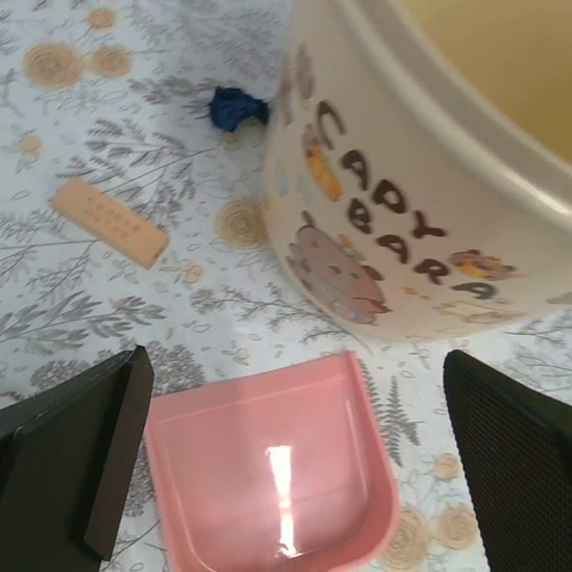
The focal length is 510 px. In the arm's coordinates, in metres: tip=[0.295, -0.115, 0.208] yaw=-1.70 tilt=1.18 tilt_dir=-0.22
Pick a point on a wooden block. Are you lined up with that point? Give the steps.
Wooden block: at (79, 201)
Where the gripper would land, going straight down: (232, 405)
Error right in the picture ≈ -0.106 m
Error up in the picture ≈ 0.127 m
Picture right, in the arm's axes = (cos(yaw), sin(yaw)) = (cos(-1.70), sin(-1.70)) = (-0.129, -0.992)
Picture up, in the arm's axes = (-sin(yaw), cos(yaw)) = (0.992, -0.129)
Move = error right * picture right + error up * picture up = -0.106 * (-0.129, -0.992) + 0.127 * (0.992, -0.129) = (0.140, 0.089) m
New position = tip + move = (0.295, -0.115) + (0.140, 0.089) = (0.435, -0.026) m
Distance to move = sqrt(0.140^2 + 0.089^2) = 0.166 m
Lined up (within 0.02 m)? 0.166 >= 0.02, so no
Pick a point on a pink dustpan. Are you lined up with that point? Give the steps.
Pink dustpan: at (275, 491)
Where the gripper would land, going straight down: (232, 405)
Error right in the picture ≈ 0.029 m
Error up in the picture ≈ -0.053 m
Picture right, in the arm's axes = (cos(yaw), sin(yaw)) = (cos(-1.70), sin(-1.70)) = (-0.129, -0.992)
Picture up, in the arm's axes = (-sin(yaw), cos(yaw)) = (0.992, -0.129)
Move = error right * picture right + error up * picture up = 0.029 * (-0.129, -0.992) + (-0.053) * (0.992, -0.129) = (-0.056, -0.022) m
New position = tip + move = (0.295, -0.115) + (-0.056, -0.022) = (0.239, -0.137) m
Distance to move = sqrt((-0.056)^2 + (-0.022)^2) = 0.060 m
Lined up (within 0.02 m)? 0.060 >= 0.02, so no
